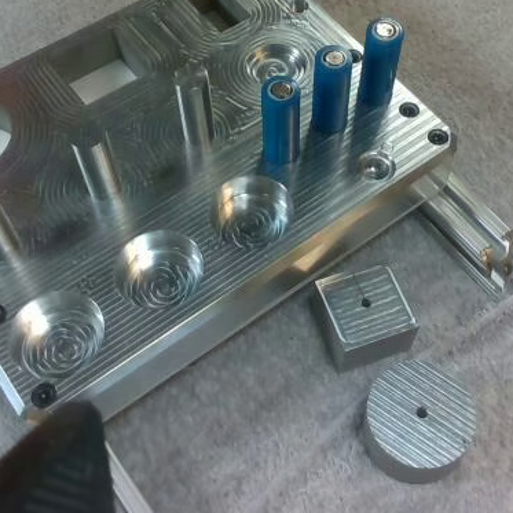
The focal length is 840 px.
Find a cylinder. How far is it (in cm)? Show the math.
Pixel: (330, 59)
Opposite edges: (314, 88), (350, 90)
Span in pixels = sqrt((350 - 314)^2 + (90 - 88)^2) = 36 px
Actual span: about 1.7 cm
Depth = focal length * actual span / span in pixels = 840 * 1.7 / 36 = 39.7 cm
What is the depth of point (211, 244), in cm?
39.1
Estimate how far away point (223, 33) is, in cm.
46.2
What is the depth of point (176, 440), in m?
0.398
